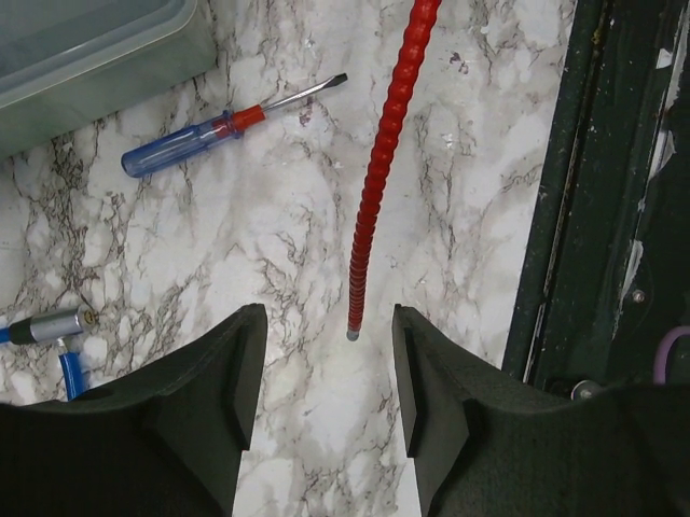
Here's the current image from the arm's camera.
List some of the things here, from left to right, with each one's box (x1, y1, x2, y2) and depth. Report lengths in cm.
1. clear plastic container: [0, 0, 216, 159], 23.3 cm
2. blue screwdriver: [122, 73, 347, 178], 33.5 cm

